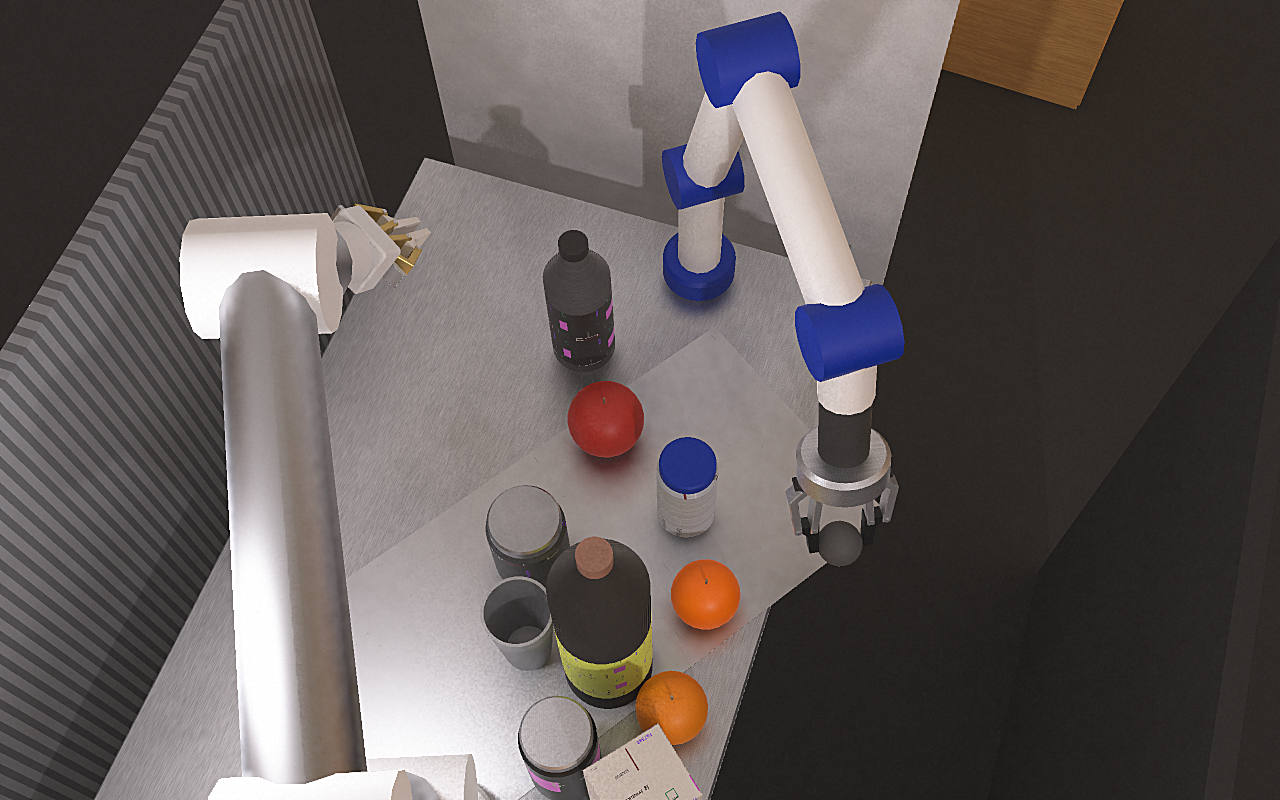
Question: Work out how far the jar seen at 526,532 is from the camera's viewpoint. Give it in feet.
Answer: 4.2 feet

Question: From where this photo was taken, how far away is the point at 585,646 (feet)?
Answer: 3.7 feet

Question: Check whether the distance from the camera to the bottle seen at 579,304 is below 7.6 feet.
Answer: yes

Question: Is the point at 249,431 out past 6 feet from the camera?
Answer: no

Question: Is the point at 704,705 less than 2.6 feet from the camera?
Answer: no

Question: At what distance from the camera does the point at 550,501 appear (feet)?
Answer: 4.3 feet

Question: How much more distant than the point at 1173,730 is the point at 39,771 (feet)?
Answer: 0.8 feet

